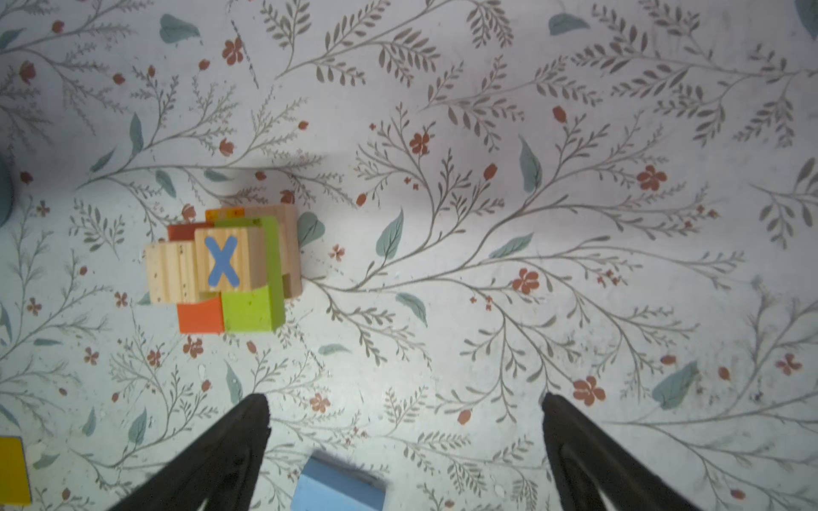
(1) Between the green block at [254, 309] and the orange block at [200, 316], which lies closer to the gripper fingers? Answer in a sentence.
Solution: The closer one is the green block.
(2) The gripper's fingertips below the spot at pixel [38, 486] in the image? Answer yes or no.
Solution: No.
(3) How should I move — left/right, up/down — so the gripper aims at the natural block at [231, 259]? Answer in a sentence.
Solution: The move is 0.085m left and 0.020m up.
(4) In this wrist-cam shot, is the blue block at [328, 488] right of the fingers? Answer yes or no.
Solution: no
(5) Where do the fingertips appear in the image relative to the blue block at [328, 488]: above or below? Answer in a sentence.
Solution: In the image, the fingertips are above the blue block at [328, 488].
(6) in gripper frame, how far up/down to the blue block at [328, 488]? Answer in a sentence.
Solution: Go 0.136m down.
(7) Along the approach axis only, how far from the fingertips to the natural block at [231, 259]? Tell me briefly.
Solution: 0.063m more.
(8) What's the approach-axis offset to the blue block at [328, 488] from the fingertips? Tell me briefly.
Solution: Roughly 0.044m ahead of the tips.
